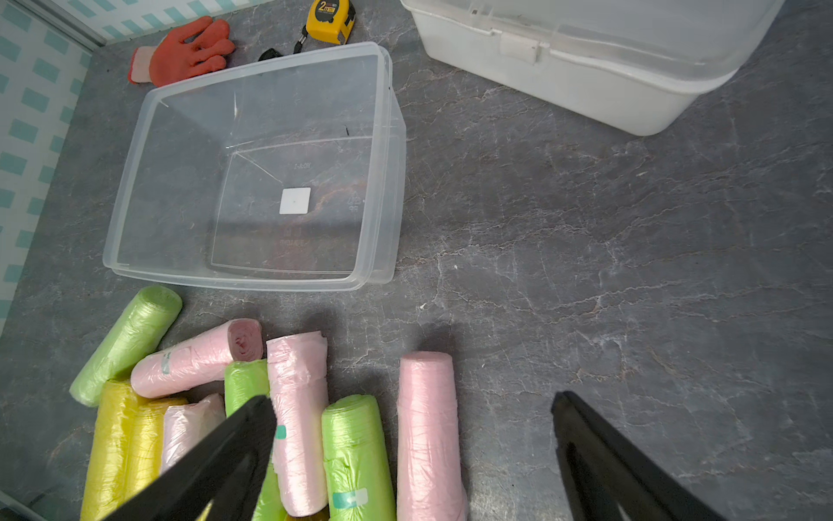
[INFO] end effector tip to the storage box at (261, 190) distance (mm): 364
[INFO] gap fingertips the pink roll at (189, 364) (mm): 310
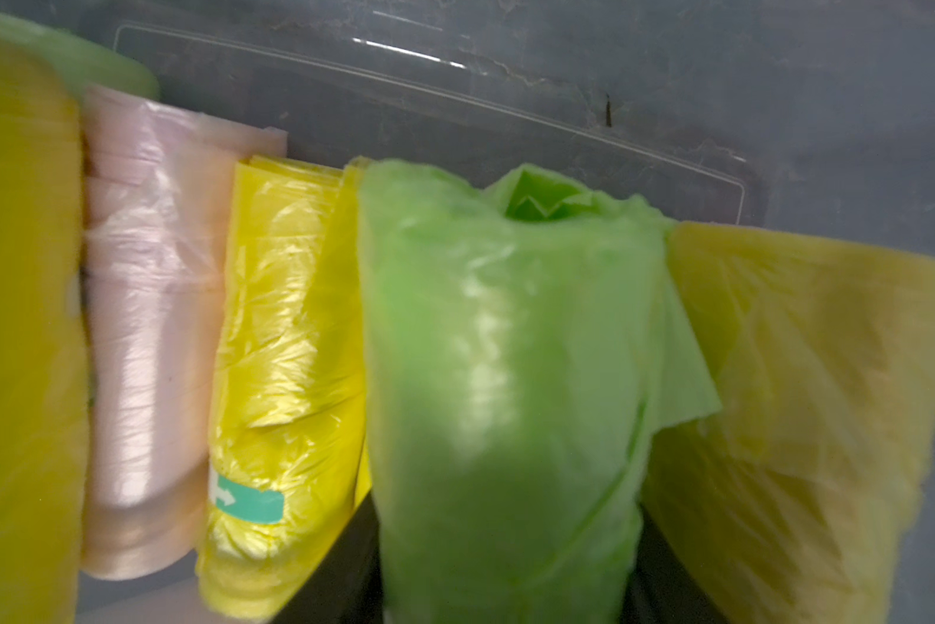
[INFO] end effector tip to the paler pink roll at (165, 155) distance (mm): 116
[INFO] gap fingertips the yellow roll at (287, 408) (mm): 62
